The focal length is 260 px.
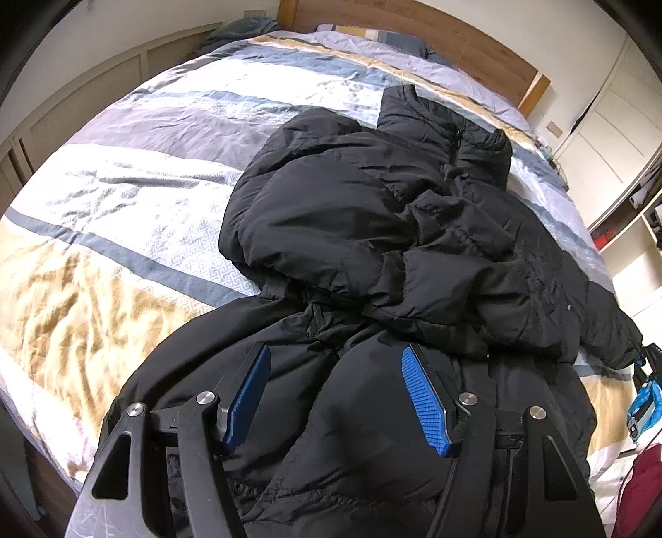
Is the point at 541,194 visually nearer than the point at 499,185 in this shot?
No

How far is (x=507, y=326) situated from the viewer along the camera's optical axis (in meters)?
0.172

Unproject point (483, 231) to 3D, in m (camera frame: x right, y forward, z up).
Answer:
(0.140, 0.211, 0.048)

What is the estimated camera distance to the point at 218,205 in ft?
0.850

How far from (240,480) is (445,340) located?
0.564 ft

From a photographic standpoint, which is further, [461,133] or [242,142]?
[461,133]

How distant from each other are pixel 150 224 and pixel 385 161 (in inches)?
10.15

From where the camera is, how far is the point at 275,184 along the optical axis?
0.188 meters

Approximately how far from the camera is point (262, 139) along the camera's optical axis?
0.338 m

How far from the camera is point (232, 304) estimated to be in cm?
17.4

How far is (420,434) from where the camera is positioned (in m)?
0.138

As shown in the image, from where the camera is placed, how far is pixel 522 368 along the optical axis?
0.644 feet

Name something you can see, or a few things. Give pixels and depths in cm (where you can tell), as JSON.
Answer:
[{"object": "striped bedspread", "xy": [123, 198], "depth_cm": 23.0}, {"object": "wooden headboard", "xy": [413, 32]}]

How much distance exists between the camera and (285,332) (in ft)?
0.565

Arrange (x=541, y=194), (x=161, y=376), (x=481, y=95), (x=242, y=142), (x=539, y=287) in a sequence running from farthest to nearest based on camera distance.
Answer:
(x=481, y=95), (x=541, y=194), (x=242, y=142), (x=539, y=287), (x=161, y=376)

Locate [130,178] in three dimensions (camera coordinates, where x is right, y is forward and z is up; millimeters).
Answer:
(-284, 245, 143)

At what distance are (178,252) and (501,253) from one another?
323mm

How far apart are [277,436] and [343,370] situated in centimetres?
6.2
